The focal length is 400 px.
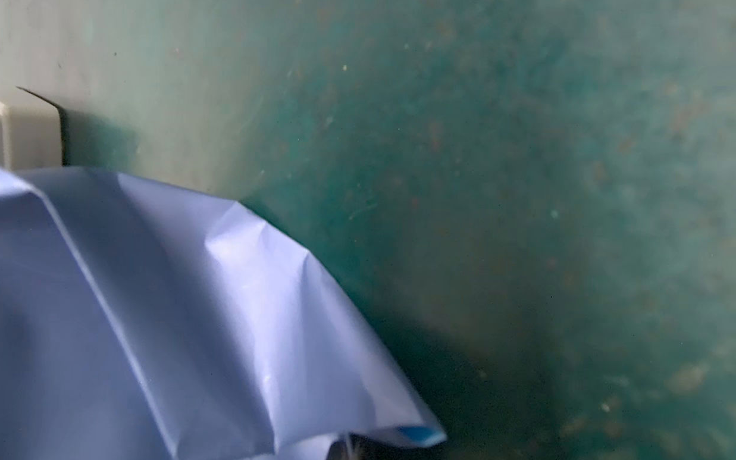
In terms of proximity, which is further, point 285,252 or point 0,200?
point 285,252

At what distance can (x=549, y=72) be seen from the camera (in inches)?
2.70

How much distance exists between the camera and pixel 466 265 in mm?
80

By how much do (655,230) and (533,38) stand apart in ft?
0.114

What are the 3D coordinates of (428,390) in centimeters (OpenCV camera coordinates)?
(1.3, 3.3, 8.8)

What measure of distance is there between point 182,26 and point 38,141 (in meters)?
0.131

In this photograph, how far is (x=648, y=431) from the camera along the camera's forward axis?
6.5cm

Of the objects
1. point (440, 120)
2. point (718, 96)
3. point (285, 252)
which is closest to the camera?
point (718, 96)

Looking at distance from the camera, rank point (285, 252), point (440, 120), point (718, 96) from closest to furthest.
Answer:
point (718, 96) → point (440, 120) → point (285, 252)

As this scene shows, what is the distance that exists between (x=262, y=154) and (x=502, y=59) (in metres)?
0.068

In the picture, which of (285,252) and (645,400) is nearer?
(645,400)

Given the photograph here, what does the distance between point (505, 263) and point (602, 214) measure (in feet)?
0.057

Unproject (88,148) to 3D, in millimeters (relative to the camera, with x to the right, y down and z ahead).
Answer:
(-136, -37, 188)

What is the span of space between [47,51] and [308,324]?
0.228 meters

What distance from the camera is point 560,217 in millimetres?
69

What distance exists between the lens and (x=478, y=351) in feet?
0.262

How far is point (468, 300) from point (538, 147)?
29mm

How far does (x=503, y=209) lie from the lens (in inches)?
2.95

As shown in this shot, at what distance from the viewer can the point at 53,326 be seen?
79 millimetres

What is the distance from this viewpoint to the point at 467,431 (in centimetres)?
8.3

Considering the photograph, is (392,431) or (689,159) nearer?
(689,159)

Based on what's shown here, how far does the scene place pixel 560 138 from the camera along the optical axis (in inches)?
2.70

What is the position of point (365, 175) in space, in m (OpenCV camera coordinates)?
(-0.001, -0.012, 0.093)
